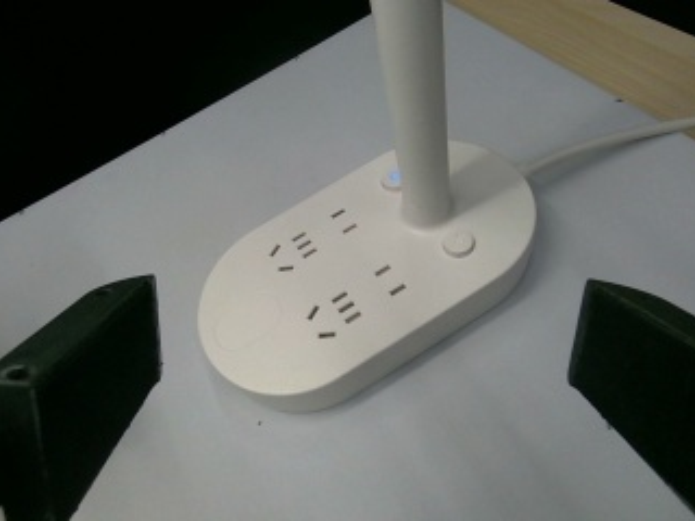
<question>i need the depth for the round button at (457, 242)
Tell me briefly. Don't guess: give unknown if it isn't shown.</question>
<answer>Somewhere near 8.9 in.</answer>
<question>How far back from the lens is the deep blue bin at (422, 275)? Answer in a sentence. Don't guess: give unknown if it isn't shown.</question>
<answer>unknown</answer>
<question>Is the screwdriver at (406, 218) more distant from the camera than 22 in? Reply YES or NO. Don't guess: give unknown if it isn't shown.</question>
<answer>unknown</answer>
